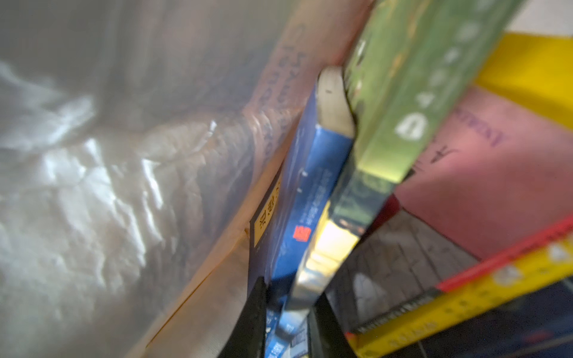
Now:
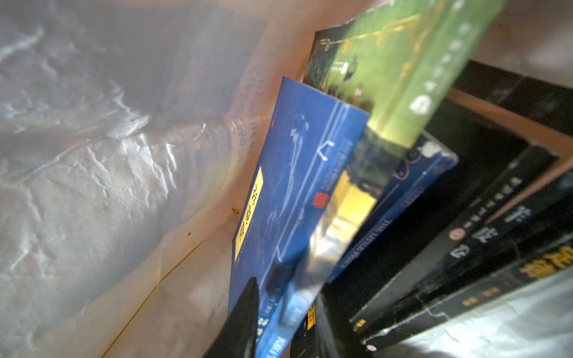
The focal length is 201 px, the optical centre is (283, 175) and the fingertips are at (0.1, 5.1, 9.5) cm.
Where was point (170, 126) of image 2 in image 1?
[155, 126]
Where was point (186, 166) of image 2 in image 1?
[181, 196]
